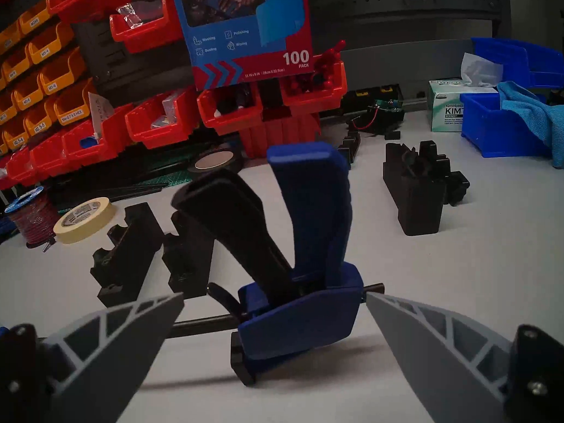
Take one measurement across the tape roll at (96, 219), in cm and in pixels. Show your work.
Actual span ~ 11.2 cm
Opposite edges: (56, 236), (112, 204)
Span in the image = sqrt((112 - 56)**2 + (236 - 204)**2) = 64 px
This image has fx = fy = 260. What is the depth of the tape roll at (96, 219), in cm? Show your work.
Distance = focal length * actual span / span in the image = 260 * 11.2 / 64 = 45.5 cm
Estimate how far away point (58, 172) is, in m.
0.506
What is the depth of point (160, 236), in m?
0.369
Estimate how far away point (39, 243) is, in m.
0.454
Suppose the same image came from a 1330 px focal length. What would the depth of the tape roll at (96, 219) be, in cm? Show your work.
Distance = focal length * actual span / span in the image = 1330 * 11.2 / 64 = 232.7 cm
